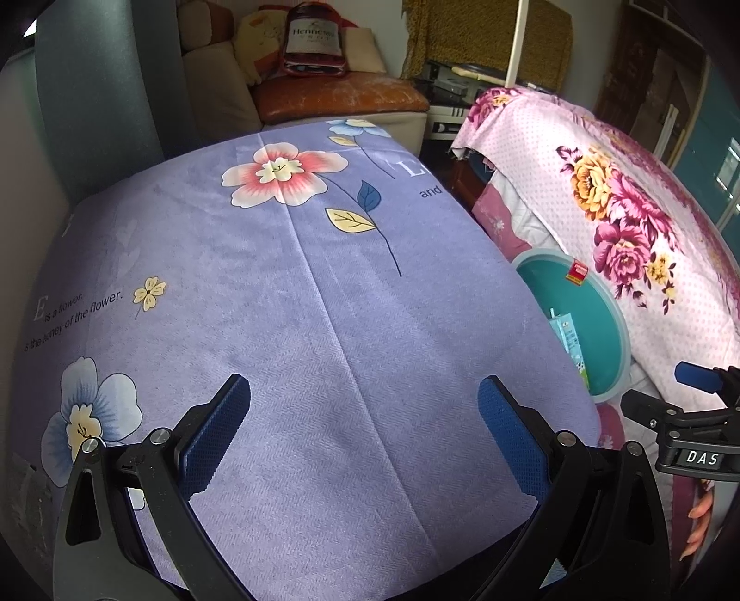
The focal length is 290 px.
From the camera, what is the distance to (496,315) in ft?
0.728

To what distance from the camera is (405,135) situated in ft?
3.167

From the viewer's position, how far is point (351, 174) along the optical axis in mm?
326

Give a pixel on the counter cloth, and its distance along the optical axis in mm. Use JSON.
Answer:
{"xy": [324, 324], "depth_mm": 210}

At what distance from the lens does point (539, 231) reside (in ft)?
1.734

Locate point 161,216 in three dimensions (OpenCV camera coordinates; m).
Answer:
(-0.249, -0.105, 0.278)

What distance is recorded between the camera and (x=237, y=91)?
25.20 inches

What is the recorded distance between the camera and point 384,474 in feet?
0.500

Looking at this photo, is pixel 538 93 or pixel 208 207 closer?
pixel 208 207

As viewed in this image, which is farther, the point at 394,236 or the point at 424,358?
the point at 394,236

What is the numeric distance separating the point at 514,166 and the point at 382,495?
664 millimetres

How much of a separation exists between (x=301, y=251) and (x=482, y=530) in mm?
265

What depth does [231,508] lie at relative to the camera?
0.130m

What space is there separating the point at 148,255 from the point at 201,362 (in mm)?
158

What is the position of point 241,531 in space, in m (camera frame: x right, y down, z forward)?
(-0.075, 0.144, 0.122)

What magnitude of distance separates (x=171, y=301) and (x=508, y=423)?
0.853ft

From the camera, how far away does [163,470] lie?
50mm
